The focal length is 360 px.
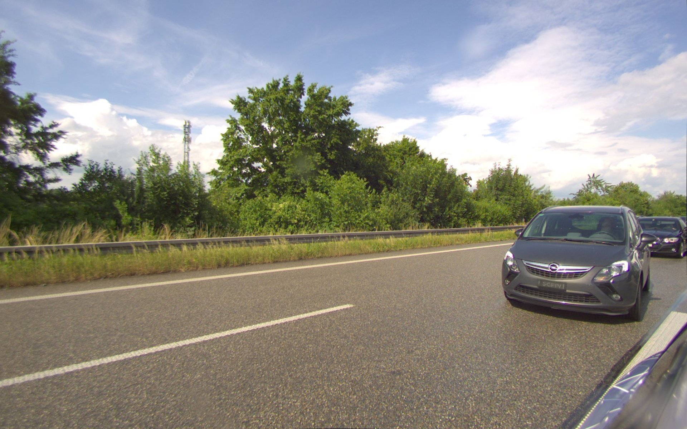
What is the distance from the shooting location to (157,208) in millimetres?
12103

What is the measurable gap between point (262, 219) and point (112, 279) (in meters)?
7.63

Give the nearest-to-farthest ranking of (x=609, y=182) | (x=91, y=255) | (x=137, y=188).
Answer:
(x=91, y=255) < (x=137, y=188) < (x=609, y=182)

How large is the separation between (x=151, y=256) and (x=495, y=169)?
28.8 m

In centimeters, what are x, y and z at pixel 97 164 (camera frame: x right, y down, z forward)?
(-975, -179, 1437)

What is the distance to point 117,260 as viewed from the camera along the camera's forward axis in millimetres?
8303

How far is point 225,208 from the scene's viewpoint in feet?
53.1

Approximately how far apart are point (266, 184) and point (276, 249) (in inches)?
535

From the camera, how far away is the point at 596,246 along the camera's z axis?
16.9ft

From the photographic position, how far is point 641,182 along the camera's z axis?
70.4 m

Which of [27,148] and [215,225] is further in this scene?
[27,148]

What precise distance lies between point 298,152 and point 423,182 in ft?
26.0

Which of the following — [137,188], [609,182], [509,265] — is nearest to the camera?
[509,265]

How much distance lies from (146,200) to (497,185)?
2734cm

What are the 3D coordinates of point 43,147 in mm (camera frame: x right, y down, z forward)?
(-14210, -2922, 17093)

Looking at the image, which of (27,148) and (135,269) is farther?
(27,148)

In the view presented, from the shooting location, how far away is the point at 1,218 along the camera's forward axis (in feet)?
30.5

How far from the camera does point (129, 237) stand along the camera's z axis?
10528 mm

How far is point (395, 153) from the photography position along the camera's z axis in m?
26.8

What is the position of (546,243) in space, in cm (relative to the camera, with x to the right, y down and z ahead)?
(323, 49, 552)

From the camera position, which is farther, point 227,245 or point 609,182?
point 609,182

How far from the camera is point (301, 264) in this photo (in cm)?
1013

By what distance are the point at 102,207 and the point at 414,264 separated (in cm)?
1058
